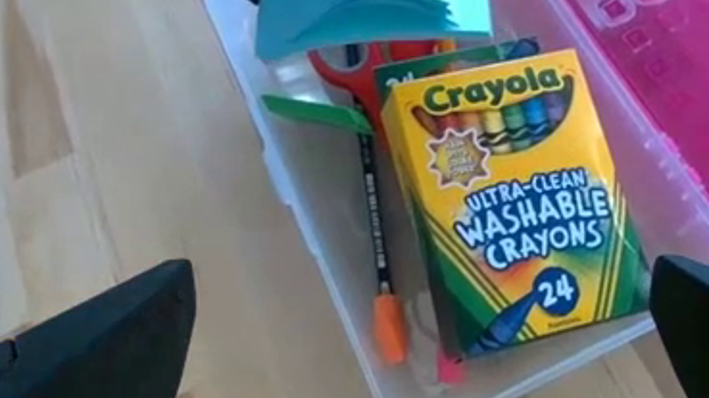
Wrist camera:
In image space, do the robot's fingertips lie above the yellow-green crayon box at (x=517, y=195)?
no
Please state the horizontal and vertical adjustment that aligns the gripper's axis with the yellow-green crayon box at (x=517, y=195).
4.0 centimeters to the right; 2.5 centimeters down
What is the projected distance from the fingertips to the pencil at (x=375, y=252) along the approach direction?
approximately 13.3 centimeters
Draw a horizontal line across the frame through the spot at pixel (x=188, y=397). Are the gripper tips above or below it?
above
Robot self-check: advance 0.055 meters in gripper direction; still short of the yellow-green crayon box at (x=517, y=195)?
yes
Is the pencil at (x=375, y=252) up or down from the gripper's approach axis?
down
